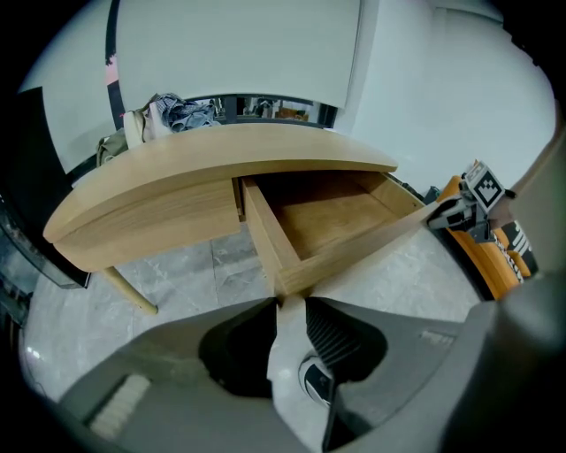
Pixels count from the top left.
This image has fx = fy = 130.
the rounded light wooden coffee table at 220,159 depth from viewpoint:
13cm
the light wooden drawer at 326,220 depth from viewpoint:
19cm
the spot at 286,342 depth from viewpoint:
35cm
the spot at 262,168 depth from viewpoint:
14cm
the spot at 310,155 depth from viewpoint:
16cm
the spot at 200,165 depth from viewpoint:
12cm
